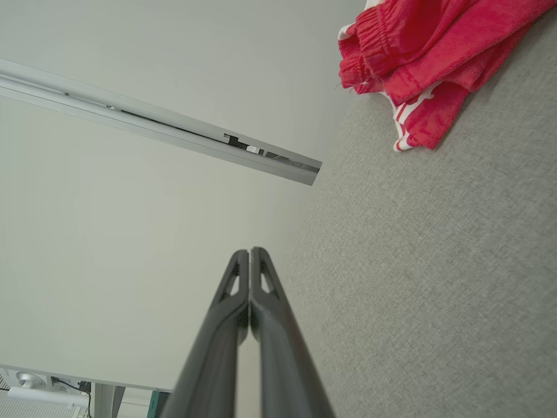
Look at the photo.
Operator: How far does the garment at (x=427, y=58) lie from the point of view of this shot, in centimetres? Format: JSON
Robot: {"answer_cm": 20.7}
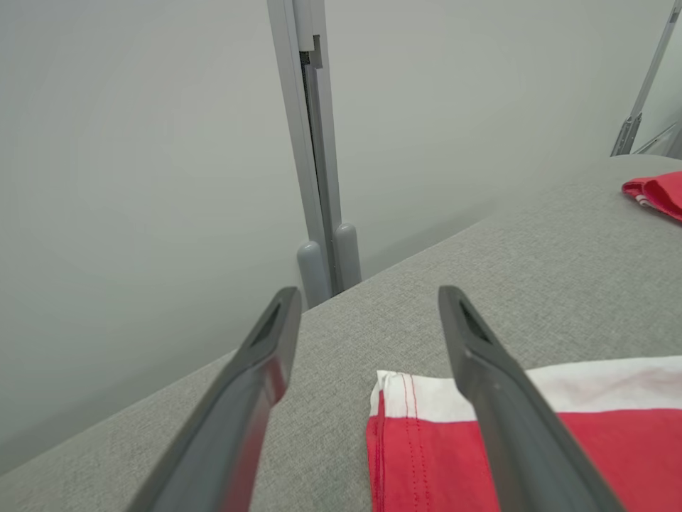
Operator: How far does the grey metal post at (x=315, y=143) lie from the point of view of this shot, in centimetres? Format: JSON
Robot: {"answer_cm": 48.2}
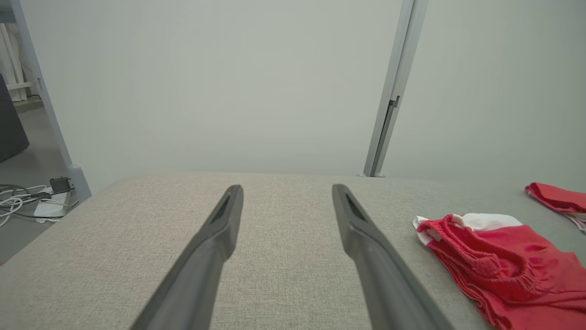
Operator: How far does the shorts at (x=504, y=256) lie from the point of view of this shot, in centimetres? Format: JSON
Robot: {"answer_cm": 21.1}
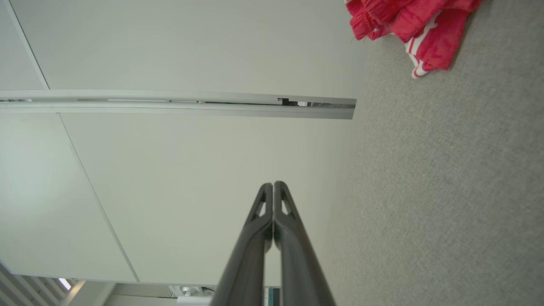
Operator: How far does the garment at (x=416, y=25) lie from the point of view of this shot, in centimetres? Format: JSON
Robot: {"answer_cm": 16.4}
